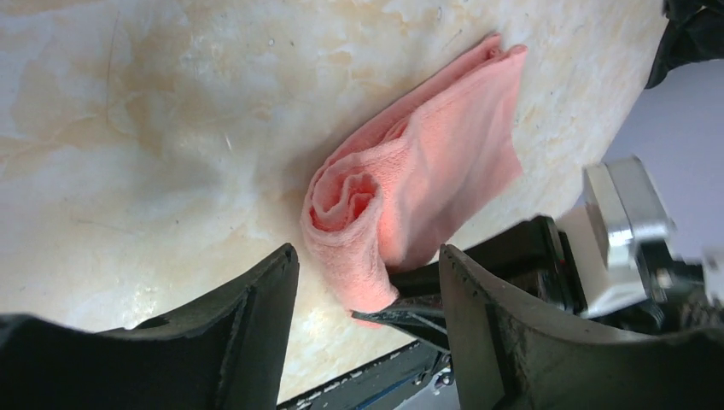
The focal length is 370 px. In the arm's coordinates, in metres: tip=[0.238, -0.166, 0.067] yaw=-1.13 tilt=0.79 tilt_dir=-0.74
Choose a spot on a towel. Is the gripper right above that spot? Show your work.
Towel: pixel (421, 166)
Going straight down, the gripper lands at: (305, 207)
Offset right in the picture ≈ 0.084 m
Offset up in the picture ≈ -0.007 m (measured parallel to the ground, though from here the point appears above the landing spot)
Picture right, in the arm's axes = (cos(yaw), sin(yaw)) = (cos(-1.13), sin(-1.13)) = (0.427, -0.904)
Picture up, in the arm's axes = (-sin(yaw), cos(yaw)) = (0.904, 0.427)
Move = offset right × picture right + offset up × picture up = 0.084 × (0.427, -0.904) + (-0.007) × (0.904, 0.427) = (0.030, -0.079) m
New position = tip + move = (0.238, -0.166) + (0.030, -0.079) = (0.268, -0.245) m
Distance to move = √(0.030² + (-0.079)²) = 0.085 m
Lined up (within 0.02 m)? 0.085 ≥ 0.02, so no
